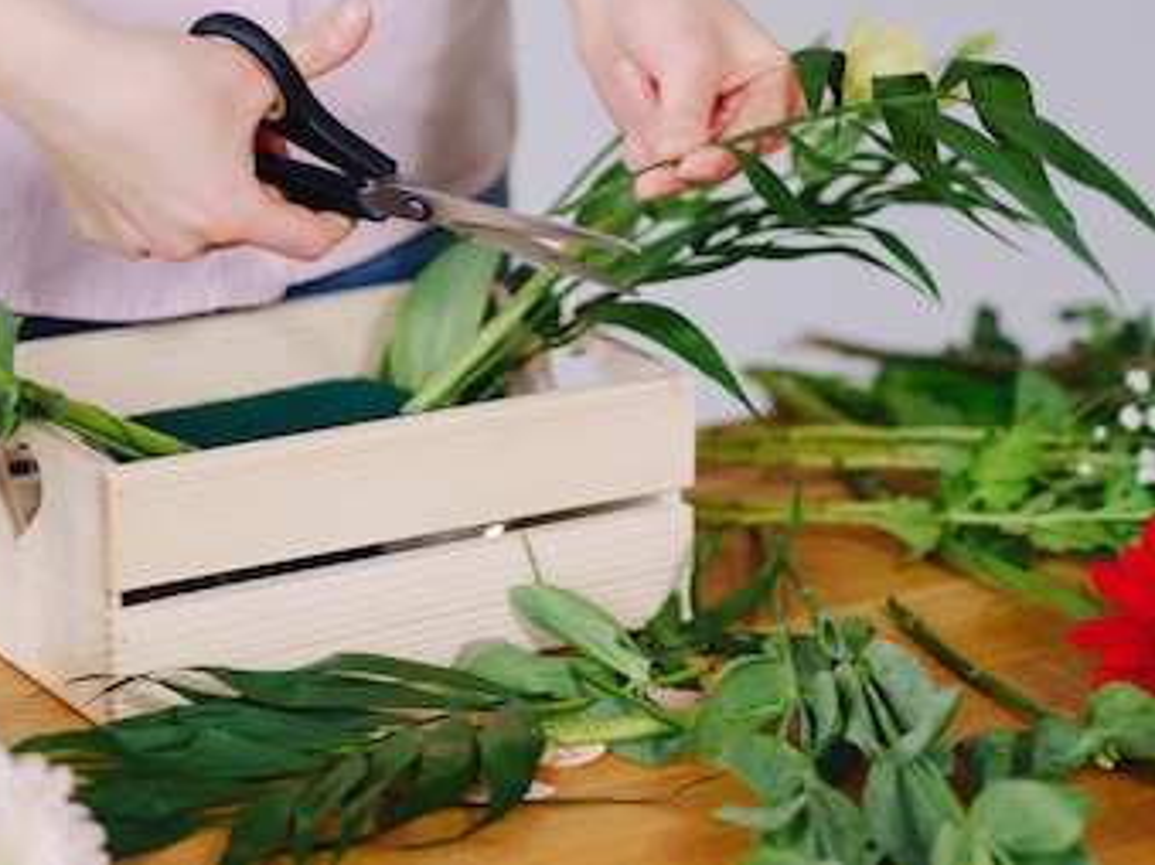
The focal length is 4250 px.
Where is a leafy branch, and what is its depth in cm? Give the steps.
Location: (768, 219)
Endpoints: (386, 349), (1061, 131)
Apparent size = sqrt((1061 - 386)^2 + (349 - 131)^2) = 709 px
Physical size: about 27.4 cm
Distance = focal length * physical size / apparent size = 4250 * 27.4 / 709 = 164.2 cm
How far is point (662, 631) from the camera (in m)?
1.554
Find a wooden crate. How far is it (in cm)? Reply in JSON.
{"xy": [318, 509], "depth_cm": 151.2}
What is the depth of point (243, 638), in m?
1.499
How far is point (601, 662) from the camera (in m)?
1.522
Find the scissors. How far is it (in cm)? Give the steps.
Location: (379, 171)
Endpoints: (192, 32), (632, 291)
Apparent size = sqrt((632 - 192)^2 + (291 - 32)^2) = 511 px
Physical size: about 18.8 cm
Distance = focal length * physical size / apparent size = 4250 * 18.8 / 511 = 156.4 cm
